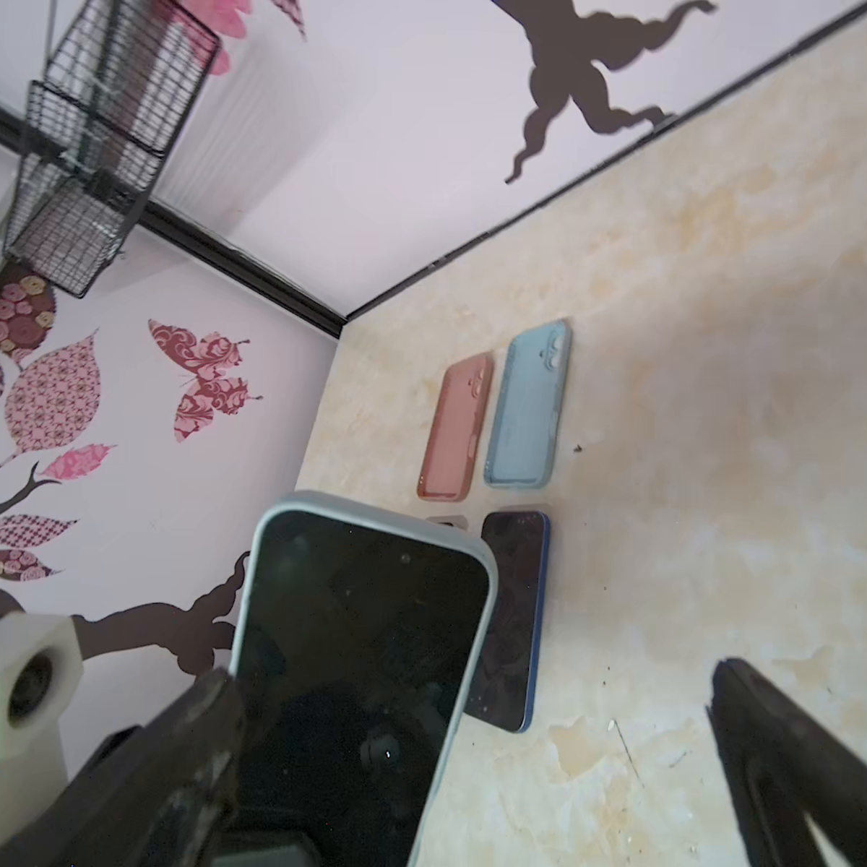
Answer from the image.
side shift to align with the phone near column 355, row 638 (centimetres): left by 3.4
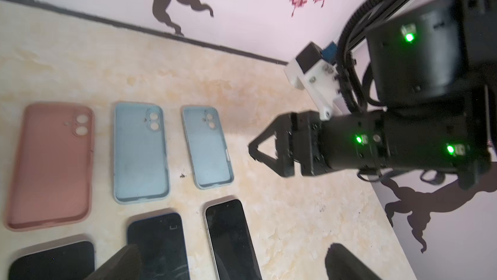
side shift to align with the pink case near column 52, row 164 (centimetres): left by 22.1
